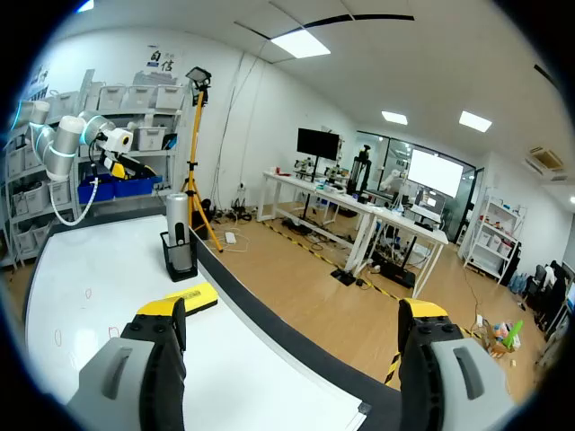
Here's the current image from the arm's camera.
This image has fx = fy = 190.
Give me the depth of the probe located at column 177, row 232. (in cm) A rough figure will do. 36 centimeters
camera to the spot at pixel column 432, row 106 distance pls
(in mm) 2271 millimeters
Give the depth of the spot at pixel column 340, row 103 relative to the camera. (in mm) 3995 millimeters
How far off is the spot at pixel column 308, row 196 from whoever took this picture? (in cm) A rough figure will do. 286 centimeters
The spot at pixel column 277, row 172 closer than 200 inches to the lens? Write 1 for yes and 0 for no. 1
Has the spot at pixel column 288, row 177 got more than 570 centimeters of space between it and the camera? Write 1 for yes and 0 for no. 0
